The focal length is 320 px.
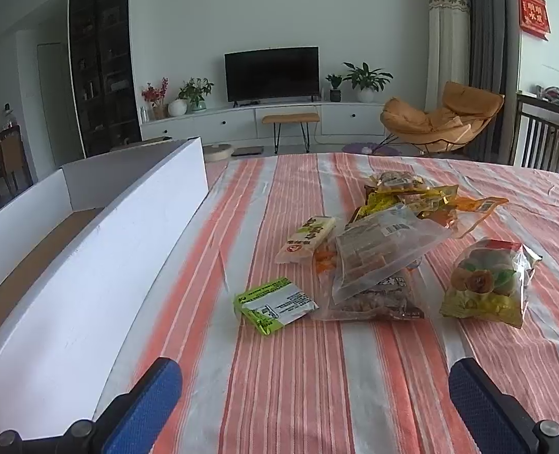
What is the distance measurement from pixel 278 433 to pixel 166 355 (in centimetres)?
11.8

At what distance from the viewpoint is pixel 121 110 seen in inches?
114.19

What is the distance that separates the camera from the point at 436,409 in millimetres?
171

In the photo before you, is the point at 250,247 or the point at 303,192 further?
the point at 303,192

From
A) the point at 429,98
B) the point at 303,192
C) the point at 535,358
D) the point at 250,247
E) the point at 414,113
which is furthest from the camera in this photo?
the point at 429,98

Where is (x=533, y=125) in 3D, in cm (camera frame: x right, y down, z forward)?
(185.0, -84.8, 172.9)

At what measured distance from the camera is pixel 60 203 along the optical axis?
1.722 feet

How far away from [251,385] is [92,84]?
3672 millimetres

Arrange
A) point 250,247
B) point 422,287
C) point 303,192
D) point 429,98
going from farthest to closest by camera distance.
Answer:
1. point 429,98
2. point 303,192
3. point 250,247
4. point 422,287

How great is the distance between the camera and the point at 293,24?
2583 mm

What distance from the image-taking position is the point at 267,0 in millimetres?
2489

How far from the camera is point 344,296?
0.259 m

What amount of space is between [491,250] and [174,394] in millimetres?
266

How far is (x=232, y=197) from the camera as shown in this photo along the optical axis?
53.2 centimetres

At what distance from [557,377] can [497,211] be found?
325mm

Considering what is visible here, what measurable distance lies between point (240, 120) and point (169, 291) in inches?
107.64

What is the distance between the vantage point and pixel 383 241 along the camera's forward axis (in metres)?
0.277

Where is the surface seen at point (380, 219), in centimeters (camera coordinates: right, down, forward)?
(10.4, -0.9, 31.6)

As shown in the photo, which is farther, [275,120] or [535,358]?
[275,120]

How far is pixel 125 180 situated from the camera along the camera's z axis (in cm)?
52.3

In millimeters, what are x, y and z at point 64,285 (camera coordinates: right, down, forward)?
(-152, 34, 182)

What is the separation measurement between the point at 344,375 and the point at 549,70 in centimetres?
295.4

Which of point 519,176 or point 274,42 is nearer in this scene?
point 519,176
